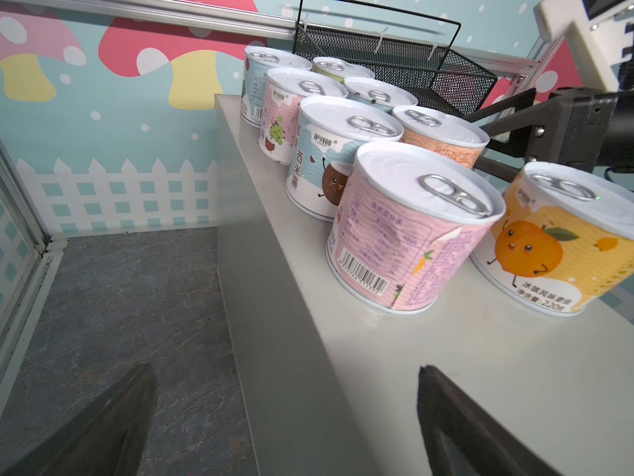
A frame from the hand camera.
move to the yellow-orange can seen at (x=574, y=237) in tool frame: Right: 5.9 inches / up: 0.9 inches / forward: 2.3 inches.
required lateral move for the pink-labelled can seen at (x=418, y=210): Right.
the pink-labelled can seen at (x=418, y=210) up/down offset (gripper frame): Up: 1.7 inches.
